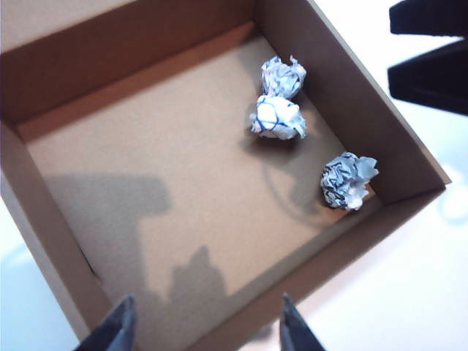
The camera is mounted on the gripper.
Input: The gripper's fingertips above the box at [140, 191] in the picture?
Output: no
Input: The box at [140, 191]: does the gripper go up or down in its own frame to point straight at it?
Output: down
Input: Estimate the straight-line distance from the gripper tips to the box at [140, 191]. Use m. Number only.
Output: 0.146
